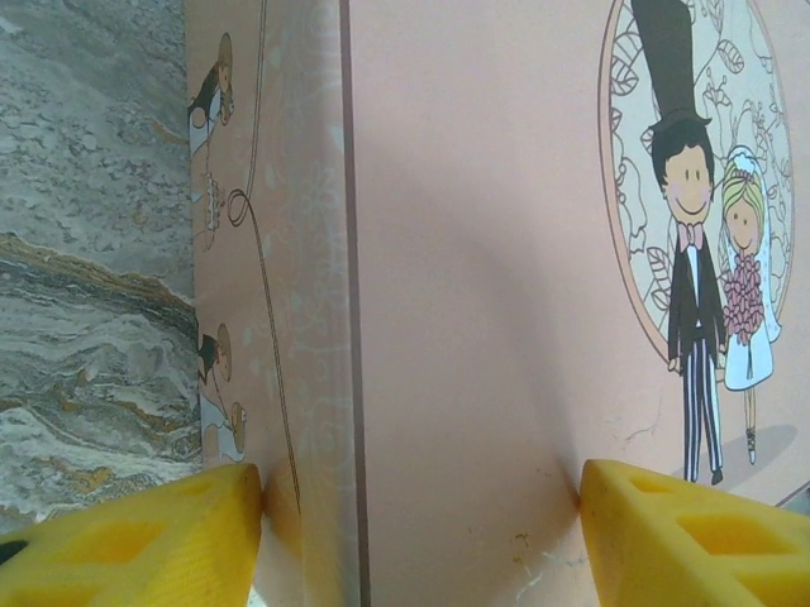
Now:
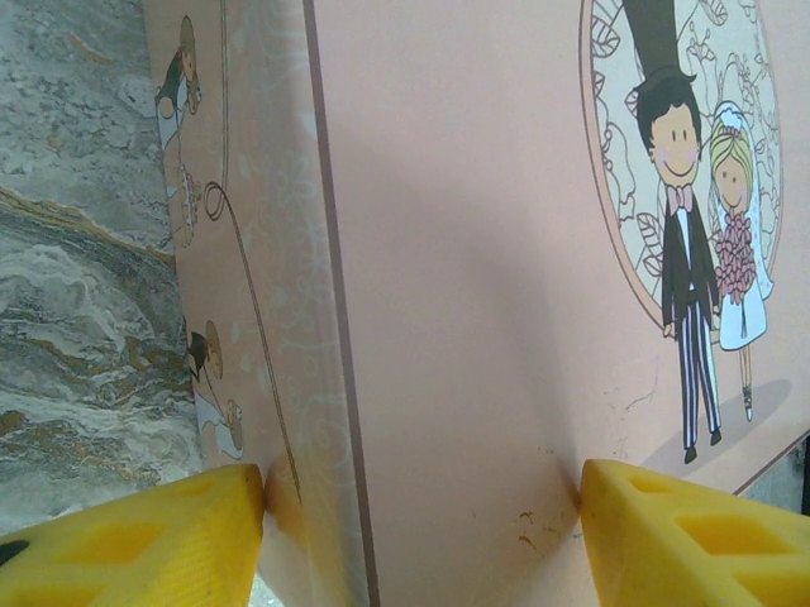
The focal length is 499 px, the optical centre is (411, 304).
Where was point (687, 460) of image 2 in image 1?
hidden
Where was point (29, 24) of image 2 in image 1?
[119, 114]
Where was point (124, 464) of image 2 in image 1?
hidden
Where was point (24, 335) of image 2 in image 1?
[112, 398]
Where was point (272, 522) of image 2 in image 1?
moved
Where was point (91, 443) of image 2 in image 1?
hidden
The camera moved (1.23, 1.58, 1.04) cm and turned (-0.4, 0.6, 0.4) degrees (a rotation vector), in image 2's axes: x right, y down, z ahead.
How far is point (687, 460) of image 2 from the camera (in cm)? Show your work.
Same point in image 1: hidden, so can't triangulate
Depth by eye ≈ 12.0 cm
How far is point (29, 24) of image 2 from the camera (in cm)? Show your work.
Same point in image 1: (119, 114)
Lens distortion: small
Corrected for the turn = (119, 114) rotated by (0.4, -0.6, -0.4) degrees = (110, 111)
Shift in y = 111 - 24 = 87 px
Pixels from centre = 111 - 304 = -193 px
Depth = (focal length × move down - pixels from centre × move ahead) / shift = (499 × 1.58 - (-193) × 1.04) / 87 = (788.42 - (-200.72)) / 87 = 989.14 / 87 = 11.4 cm
